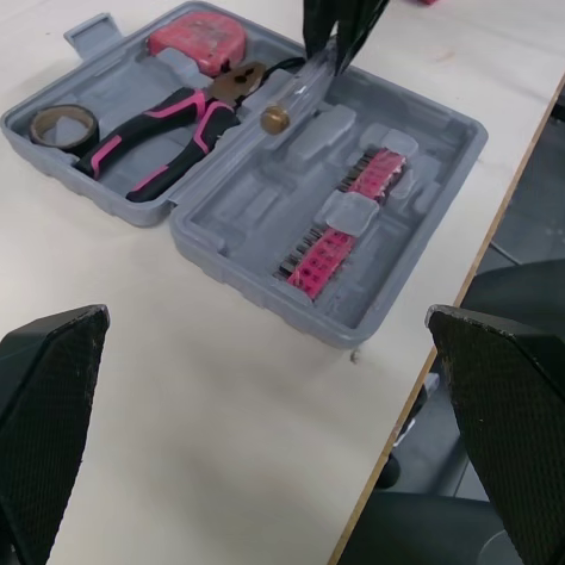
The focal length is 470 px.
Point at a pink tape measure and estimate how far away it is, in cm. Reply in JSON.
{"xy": [194, 35], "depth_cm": 34.4}
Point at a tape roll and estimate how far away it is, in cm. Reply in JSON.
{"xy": [68, 123], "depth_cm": 29.9}
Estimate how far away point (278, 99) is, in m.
0.30
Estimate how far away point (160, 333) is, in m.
0.23
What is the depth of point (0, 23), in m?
0.37
